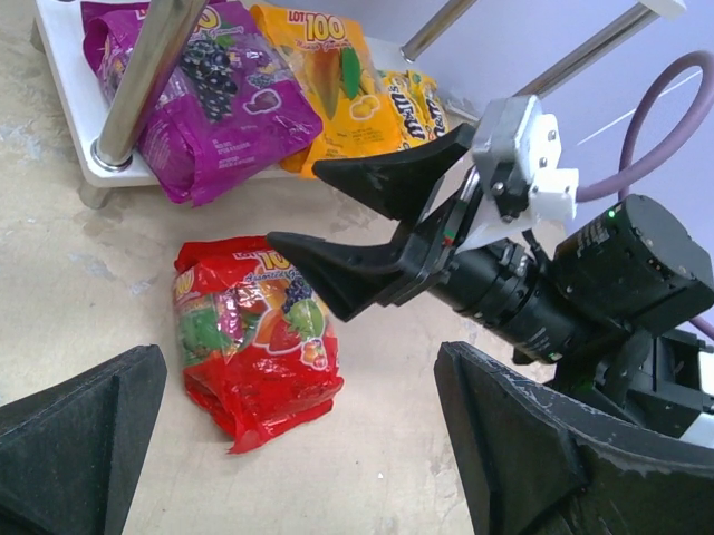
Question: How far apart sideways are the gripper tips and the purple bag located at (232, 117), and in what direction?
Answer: 6.6 centimeters left

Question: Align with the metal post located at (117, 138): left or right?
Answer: left

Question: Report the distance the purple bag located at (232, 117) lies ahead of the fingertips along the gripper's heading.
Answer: ~26.0 centimeters

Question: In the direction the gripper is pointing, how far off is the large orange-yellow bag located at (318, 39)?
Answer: ~40.9 centimeters

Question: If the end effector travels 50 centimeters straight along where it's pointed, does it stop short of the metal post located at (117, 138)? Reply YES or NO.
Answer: NO

